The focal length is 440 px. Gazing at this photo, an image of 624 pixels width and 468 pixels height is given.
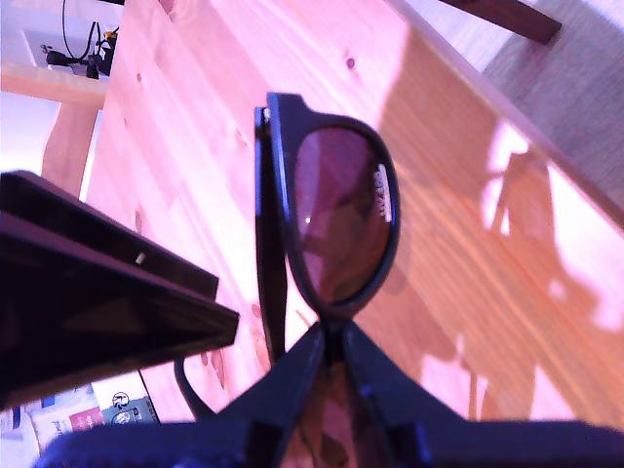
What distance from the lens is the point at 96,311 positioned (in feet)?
0.351

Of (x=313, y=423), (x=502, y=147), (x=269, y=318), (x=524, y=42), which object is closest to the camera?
(x=313, y=423)

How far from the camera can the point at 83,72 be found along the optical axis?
1.267 metres

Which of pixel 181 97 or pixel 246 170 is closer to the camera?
pixel 246 170

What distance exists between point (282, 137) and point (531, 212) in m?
0.116

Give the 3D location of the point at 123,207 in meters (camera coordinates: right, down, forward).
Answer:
(-0.232, -0.038, 0.527)

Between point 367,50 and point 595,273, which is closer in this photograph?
point 595,273

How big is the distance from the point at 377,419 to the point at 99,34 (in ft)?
5.150

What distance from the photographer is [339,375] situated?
0.124m

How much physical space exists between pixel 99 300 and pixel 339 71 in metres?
0.188

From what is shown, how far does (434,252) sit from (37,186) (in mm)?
165

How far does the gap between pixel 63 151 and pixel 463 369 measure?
66.9 centimetres

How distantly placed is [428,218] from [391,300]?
5.1cm

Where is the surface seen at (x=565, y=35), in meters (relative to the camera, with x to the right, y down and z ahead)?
(0.442, -0.366, 0.794)

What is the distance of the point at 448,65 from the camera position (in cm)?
19.8

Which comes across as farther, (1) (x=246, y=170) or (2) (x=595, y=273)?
(1) (x=246, y=170)

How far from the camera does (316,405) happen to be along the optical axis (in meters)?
0.107

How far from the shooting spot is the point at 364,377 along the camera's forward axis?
0.096 meters

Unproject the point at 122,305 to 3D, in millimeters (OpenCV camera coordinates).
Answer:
(-49, 16, 110)

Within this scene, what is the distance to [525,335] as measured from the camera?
18.6cm

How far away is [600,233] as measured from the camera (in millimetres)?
162

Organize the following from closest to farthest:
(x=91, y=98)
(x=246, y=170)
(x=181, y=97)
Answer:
(x=246, y=170) < (x=181, y=97) < (x=91, y=98)

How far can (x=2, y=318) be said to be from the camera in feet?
0.317
